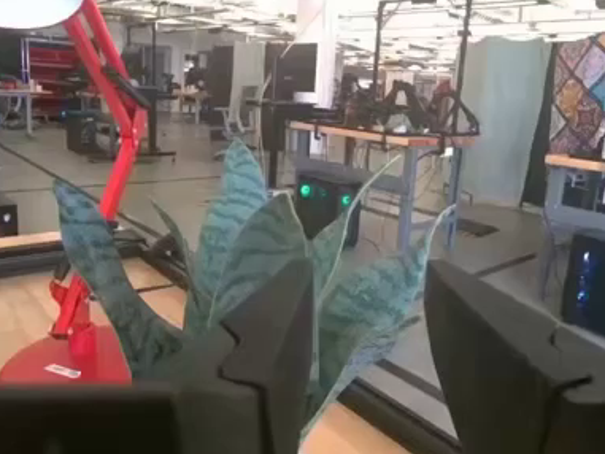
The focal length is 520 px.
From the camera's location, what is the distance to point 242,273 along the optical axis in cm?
15.3

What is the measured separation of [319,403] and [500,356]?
0.146m

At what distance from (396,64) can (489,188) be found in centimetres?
144.9

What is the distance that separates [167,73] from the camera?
474.2 cm

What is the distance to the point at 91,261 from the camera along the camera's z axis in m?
0.229

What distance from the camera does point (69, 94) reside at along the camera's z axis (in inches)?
185.50

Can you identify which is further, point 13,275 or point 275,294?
point 13,275

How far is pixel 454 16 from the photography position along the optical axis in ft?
14.481

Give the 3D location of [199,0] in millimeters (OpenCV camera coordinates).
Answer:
(-999, -2200, 4938)

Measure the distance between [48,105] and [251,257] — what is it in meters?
5.234

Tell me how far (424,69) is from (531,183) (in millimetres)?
1463

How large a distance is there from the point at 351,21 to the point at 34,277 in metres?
4.343

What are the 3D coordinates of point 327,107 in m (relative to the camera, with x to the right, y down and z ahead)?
(0.208, -0.967, 4.109)

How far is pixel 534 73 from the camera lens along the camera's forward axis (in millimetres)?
4522

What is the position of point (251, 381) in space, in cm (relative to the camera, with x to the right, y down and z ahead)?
(-0.6, 1.8, 6.1)

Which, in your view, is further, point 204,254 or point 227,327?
point 204,254

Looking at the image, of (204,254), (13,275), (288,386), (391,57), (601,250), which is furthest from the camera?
(391,57)

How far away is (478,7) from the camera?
4536 mm

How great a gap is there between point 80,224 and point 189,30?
4875 millimetres

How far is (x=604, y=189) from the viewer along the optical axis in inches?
122.55

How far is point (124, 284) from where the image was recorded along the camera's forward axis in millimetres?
236

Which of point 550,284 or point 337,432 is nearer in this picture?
point 337,432

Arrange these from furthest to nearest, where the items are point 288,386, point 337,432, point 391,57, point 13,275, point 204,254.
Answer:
point 391,57 > point 13,275 > point 337,432 > point 204,254 > point 288,386
